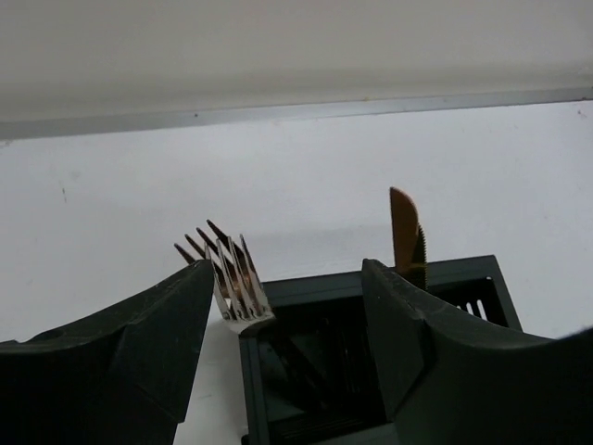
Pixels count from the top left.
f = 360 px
- I want to know how far the surface at (98, 140) is from the surface at (107, 395). Tell me briefly.
- Estimated: 14.5 in.
- I want to know how far the surface at (259, 72) is from the surface at (100, 212). Tell me briefly.
- Estimated: 8.7 in.
- I want to know how far the surface at (509, 140) is from the surface at (71, 284). Tell me briefly.
- Estimated: 21.4 in.
- Where along the depth axis is the surface at (107, 395), counting from the camera? Answer in a sentence.
- The depth is 2.7 in.
- What distance separates the surface at (71, 284) from the camera? Tell me briefly.
- Roughly 12.5 in from the viewpoint.
